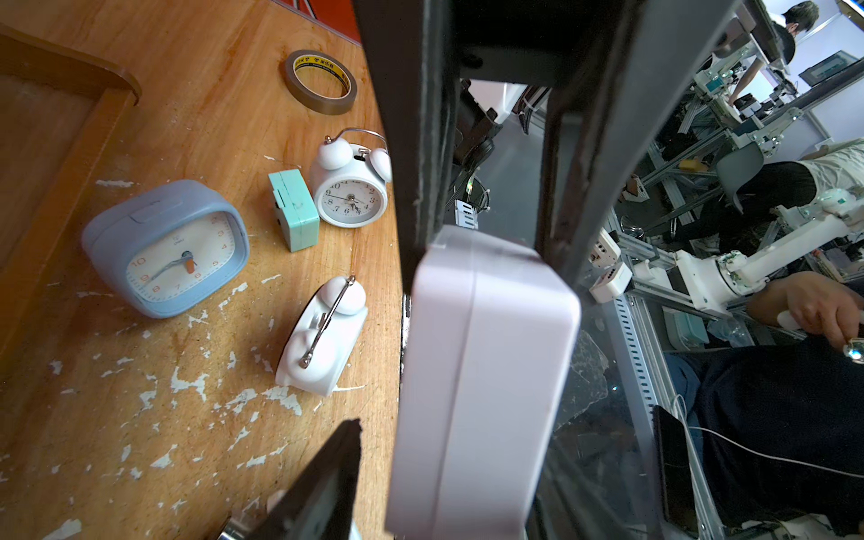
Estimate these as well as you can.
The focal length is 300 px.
Between the teal cube clock seen at (295, 207) and the image centre, which has the larger pixel x-coordinate, the object or the centre? -> the centre
Is the light-blue square clock seen at (166, 246) most distant from the left or right edge of the photo? -> right
Which way should the light-blue square clock seen at (166, 246) slide to reach the farther side edge of the photo, left or right? -> right
